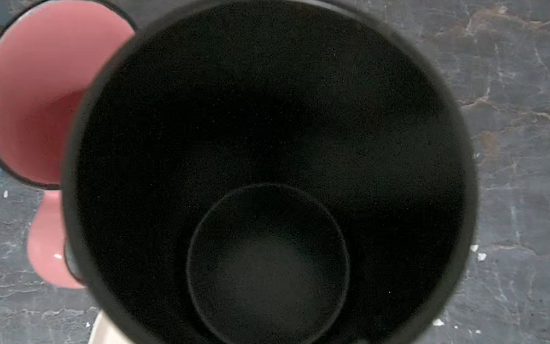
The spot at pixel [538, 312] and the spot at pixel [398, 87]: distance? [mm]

about 239 mm

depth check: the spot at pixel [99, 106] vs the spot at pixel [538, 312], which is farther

the spot at pixel [538, 312]

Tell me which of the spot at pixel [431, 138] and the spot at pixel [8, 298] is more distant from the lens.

the spot at pixel [8, 298]

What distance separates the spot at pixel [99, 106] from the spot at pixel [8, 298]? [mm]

about 275 mm

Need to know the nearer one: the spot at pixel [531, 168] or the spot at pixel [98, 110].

the spot at pixel [98, 110]

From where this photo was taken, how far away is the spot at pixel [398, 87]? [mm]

about 91 mm

